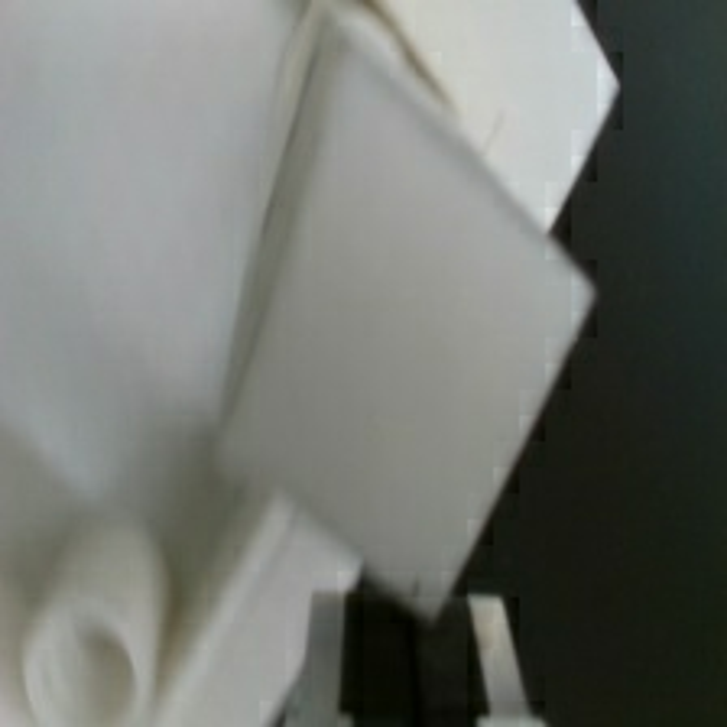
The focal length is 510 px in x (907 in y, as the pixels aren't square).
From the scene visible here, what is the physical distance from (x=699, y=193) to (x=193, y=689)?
173mm

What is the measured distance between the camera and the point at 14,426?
0.146m

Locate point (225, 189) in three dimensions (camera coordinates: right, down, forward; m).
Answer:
(-0.038, -0.025, 0.138)

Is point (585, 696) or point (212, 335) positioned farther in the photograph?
point (585, 696)

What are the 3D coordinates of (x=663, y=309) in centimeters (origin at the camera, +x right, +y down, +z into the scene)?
(9.6, -0.9, 16.7)

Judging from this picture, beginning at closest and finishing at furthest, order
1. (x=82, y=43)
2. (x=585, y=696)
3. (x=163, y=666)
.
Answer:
1. (x=82, y=43)
2. (x=163, y=666)
3. (x=585, y=696)

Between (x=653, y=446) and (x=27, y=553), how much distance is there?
0.203 meters

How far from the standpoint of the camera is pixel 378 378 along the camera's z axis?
81mm

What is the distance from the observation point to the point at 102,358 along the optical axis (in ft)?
0.474

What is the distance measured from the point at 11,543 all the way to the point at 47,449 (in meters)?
0.022

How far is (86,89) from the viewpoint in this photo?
129 millimetres

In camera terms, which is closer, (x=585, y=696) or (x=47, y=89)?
(x=47, y=89)

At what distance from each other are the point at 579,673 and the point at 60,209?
19.3 centimetres

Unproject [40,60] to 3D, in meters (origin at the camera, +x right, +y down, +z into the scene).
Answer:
(-0.081, -0.041, 0.126)

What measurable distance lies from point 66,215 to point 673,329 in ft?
0.600

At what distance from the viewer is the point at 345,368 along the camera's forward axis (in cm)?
8.0

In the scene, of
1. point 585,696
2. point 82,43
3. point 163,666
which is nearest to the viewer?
point 82,43

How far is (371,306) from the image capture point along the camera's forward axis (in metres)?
0.078

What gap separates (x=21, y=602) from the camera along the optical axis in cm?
15.5

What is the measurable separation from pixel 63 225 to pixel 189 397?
0.041m

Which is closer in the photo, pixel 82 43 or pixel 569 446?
pixel 82 43

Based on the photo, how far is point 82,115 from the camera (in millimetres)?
130

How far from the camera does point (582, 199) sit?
0.508 ft
